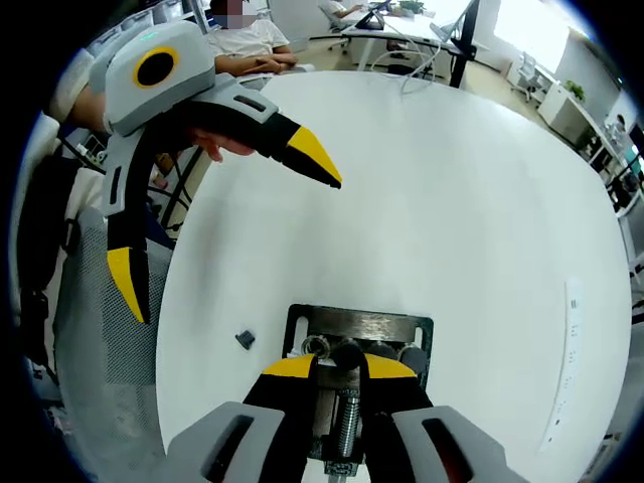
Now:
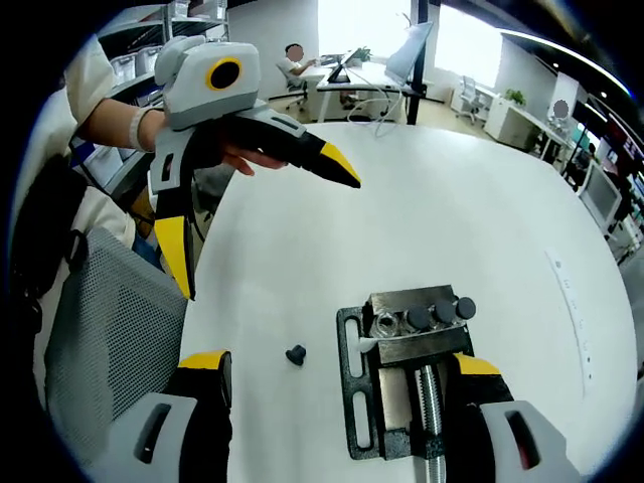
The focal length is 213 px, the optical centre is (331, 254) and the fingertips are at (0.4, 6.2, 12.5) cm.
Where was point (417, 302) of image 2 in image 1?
[365, 330]
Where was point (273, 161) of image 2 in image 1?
[241, 147]
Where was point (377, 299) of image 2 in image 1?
[320, 316]
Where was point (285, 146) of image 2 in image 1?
[250, 132]
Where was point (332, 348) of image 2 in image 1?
[277, 342]
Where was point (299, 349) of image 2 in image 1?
[247, 335]
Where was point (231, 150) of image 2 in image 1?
[200, 133]
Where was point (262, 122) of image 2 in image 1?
[221, 105]
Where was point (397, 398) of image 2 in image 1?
[318, 413]
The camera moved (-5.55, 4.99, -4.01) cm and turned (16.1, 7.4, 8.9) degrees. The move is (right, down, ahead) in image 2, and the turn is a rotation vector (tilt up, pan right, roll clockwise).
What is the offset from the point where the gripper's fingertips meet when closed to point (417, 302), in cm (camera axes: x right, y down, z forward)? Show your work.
In image 1: (365, 330)
Lens distortion: small
With the camera's turn undone = (365, 330) rotated by (-16.1, -7.4, -8.9) degrees = (358, 400)
Disparity in y = 400 - 302 = 98 px
Pixels from centre = 400 - 254 = 146 px
Depth = (focal length * move down - pixels from centre * move ahead) / disparity = (213 * 4.99 - 146 * (-4.01)) / 98 = (1062.87 - (-585.46)) / 98 = 1648.33 / 98 = 16.8 cm
Right of the camera: about 7.2 cm
Down from the camera: about 4.1 cm
From the fingertips = (right, down, depth) - fingertips = (7.2, 4.1, 16.8) - (0.4, 6.2, 12.5) = (6.8, -2.1, 4.3) cm
Would the fingertips close on that exact spot? no
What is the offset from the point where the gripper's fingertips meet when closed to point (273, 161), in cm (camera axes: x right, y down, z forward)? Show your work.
In image 1: (241, 147)
Lens distortion: too large to triangulate
Estimated depth: about 18.5 cm
Right of the camera: about -5.6 cm
Down from the camera: about -8.9 cm
From the fingertips = (right, down, depth) - fingertips = (-5.6, -8.9, 18.5) - (0.4, 6.2, 12.5) = (-6.0, -15.1, 6.0) cm
Would the fingertips close on that exact spot? no
